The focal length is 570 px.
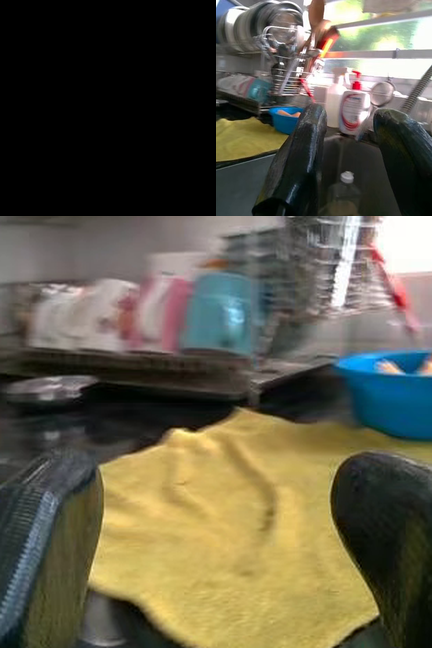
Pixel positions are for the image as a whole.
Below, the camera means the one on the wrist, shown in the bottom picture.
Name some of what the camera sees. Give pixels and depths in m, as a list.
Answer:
- yellow cloth (226, 521): 0.322 m

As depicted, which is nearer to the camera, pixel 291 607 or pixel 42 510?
pixel 42 510

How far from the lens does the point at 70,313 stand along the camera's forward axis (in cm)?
69.9

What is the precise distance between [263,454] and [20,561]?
1.203 feet

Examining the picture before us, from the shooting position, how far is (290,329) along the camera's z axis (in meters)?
0.57

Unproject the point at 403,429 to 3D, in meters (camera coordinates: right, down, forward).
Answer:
(0.143, -0.002, 0.433)

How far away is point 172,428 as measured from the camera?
0.51 m

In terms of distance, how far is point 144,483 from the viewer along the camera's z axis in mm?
378

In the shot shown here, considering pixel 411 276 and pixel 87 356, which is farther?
pixel 87 356

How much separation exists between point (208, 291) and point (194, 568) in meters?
0.36

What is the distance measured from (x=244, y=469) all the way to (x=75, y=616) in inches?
12.61

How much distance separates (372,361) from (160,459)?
9.04 inches

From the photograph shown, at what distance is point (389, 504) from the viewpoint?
0.09 meters

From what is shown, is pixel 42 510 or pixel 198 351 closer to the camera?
pixel 42 510

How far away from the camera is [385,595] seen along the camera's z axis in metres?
0.09

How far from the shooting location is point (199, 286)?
0.57m

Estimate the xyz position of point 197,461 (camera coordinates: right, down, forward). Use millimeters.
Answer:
(-15, 21, 420)

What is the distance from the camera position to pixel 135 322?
24.63 inches
